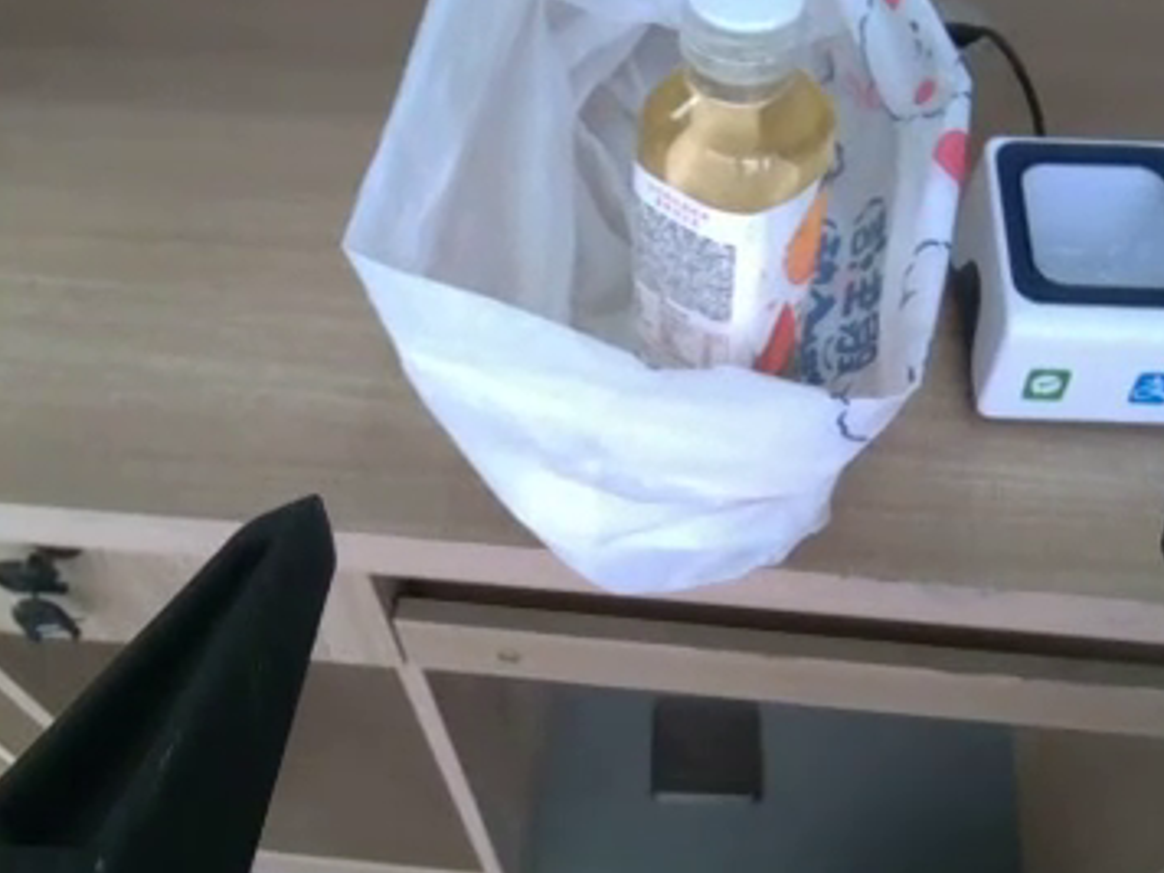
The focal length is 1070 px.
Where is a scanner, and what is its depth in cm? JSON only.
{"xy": [1100, 276], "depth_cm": 43.9}
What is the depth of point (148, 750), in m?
0.094
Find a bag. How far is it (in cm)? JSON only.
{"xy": [616, 423], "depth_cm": 36.9}
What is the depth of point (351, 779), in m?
1.005
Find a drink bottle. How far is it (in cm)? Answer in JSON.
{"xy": [724, 161], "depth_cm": 34.8}
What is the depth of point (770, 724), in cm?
117.8
